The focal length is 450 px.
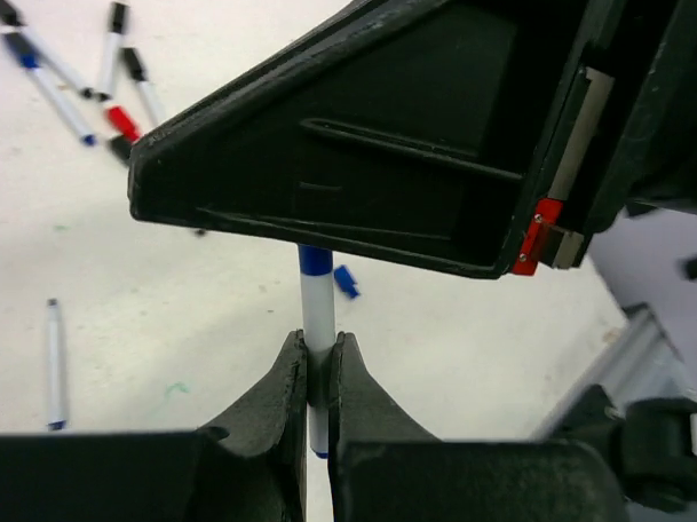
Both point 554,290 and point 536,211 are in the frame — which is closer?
point 536,211

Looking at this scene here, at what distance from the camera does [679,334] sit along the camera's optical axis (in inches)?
24.61

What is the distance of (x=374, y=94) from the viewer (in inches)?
3.62

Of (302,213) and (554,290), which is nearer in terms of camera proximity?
(302,213)

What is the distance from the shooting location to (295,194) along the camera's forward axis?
95 mm

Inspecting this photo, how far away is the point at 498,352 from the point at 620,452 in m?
0.146

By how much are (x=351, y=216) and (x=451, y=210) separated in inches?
0.94

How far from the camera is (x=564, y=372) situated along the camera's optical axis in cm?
53.0

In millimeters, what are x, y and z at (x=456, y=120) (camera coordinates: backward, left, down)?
(-98, -24, -31)

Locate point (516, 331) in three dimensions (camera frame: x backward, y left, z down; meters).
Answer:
(-0.516, -0.197, 0.082)

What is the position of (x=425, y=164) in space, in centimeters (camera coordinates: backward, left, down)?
(-9.9, -1.7, -2.1)

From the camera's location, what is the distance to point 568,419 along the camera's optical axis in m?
0.491

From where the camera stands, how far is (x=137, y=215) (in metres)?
0.087

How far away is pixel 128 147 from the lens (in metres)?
0.368

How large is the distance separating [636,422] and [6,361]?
0.508m

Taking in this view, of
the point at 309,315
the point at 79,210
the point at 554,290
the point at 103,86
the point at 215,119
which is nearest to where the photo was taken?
the point at 215,119

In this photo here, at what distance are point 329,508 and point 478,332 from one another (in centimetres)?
46.4

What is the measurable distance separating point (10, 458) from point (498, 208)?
0.093 meters

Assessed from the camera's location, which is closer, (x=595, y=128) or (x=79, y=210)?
(x=595, y=128)

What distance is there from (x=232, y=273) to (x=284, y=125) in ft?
1.005

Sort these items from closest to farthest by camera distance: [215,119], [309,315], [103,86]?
[215,119] < [309,315] < [103,86]

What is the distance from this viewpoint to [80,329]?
316 mm

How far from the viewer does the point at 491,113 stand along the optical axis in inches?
3.86
